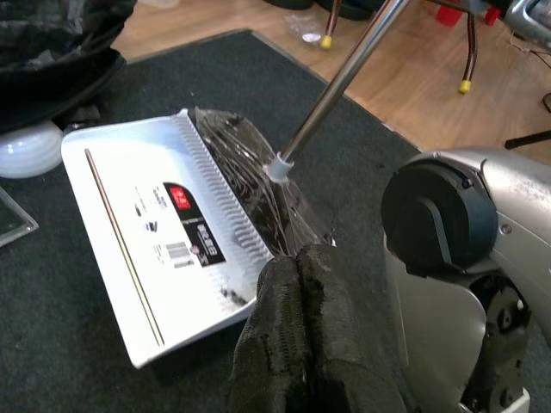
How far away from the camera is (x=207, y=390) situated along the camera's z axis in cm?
34.4

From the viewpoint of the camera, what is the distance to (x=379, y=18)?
290 millimetres

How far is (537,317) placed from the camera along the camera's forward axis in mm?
212

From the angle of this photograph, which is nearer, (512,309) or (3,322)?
(512,309)

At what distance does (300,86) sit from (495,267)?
594mm

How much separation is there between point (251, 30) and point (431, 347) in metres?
0.79

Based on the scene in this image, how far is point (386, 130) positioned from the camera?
2.412ft

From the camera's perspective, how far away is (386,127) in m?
0.74

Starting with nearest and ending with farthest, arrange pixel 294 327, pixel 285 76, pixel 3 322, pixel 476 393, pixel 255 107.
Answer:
pixel 294 327 < pixel 476 393 < pixel 3 322 < pixel 255 107 < pixel 285 76

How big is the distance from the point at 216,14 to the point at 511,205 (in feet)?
2.73

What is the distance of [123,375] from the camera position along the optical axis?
13.16 inches

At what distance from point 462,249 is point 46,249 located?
16.21 inches

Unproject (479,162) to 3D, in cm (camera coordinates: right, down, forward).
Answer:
(13.6, -2.8, 23.5)

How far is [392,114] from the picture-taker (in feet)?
2.61

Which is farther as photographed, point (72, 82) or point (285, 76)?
point (285, 76)

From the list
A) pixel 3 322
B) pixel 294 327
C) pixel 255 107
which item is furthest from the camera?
pixel 255 107

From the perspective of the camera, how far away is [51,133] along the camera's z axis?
44.3 centimetres

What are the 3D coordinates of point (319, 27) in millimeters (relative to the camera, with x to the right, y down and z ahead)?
(112, -472, 940)

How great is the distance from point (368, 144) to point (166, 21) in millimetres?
510

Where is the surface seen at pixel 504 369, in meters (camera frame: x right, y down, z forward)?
(0.166, 0.122, 0.254)

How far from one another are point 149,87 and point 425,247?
53.7 centimetres

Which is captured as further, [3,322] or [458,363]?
[3,322]

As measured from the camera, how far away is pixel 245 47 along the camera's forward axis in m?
0.77
